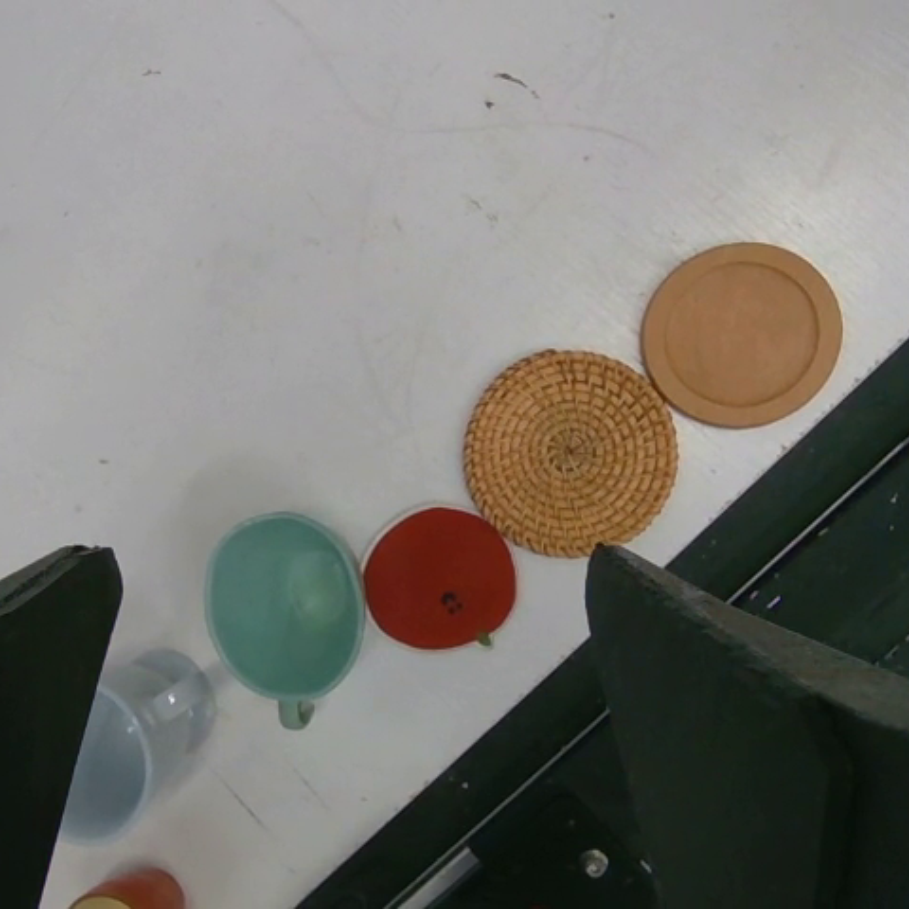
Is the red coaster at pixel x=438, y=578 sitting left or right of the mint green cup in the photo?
right

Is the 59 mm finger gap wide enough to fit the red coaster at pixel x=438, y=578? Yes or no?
no

